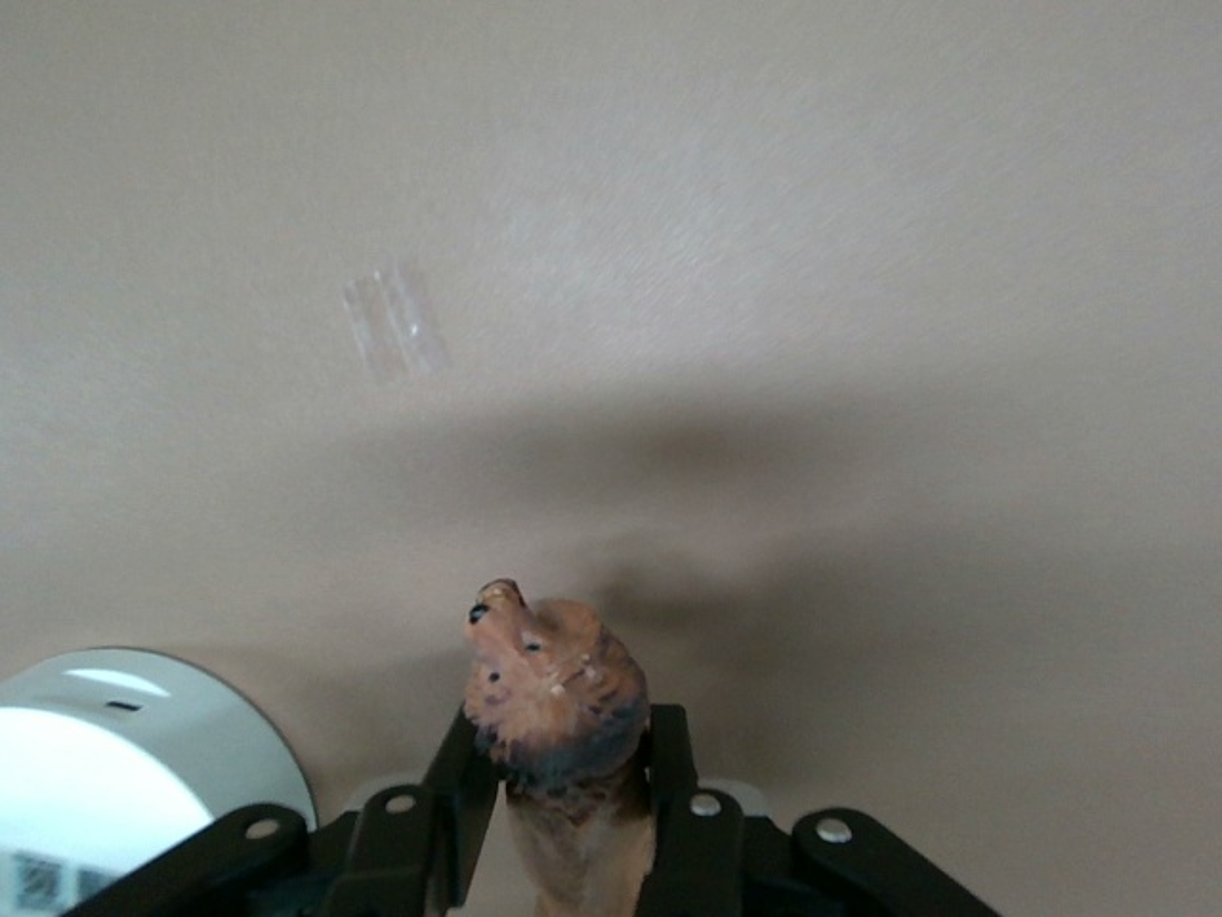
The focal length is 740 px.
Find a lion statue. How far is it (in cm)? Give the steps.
Position in the image: (556, 698)
Edges: (485, 751), (640, 744)
Apparent span = √((640 − 485)² + (751 − 744)²) = 155 px
Real span ≈ 3.0 cm
Distance = focal length × real span ÷ apparent span = 740 × 3.0 ÷ 155 = 14.3 cm
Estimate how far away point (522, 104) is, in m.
0.186
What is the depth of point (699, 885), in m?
0.091
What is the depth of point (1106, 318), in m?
0.184
